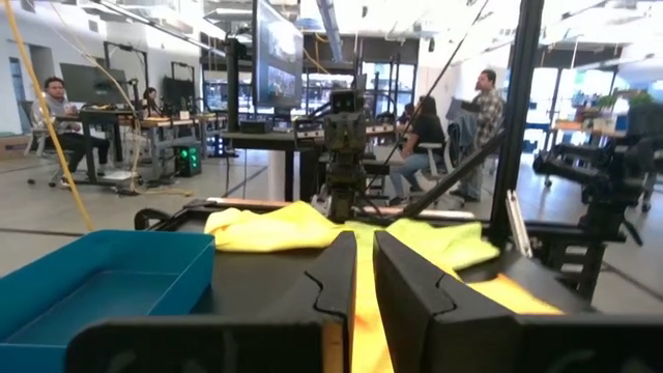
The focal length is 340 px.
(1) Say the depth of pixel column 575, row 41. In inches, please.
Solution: ~200.2 in.
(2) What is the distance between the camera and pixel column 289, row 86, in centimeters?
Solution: ~173.5 cm.
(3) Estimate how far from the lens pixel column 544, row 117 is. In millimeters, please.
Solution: ~5246 mm.
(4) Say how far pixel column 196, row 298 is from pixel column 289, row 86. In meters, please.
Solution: ~1.459 m.
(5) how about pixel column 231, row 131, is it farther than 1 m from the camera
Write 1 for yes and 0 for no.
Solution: 1
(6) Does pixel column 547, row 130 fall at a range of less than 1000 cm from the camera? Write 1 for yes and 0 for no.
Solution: 1
